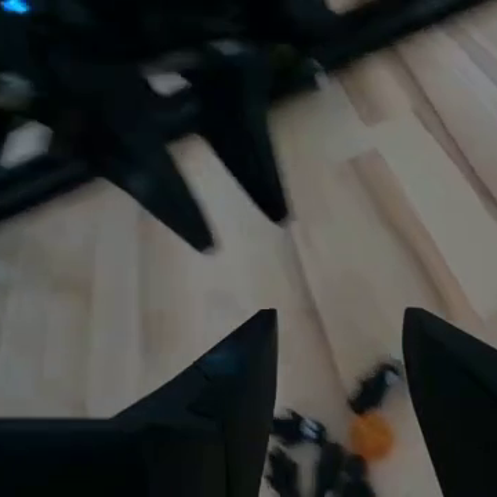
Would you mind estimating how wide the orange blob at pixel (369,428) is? Approximately 2.3cm.
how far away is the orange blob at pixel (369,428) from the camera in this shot Approximately 24.7cm.
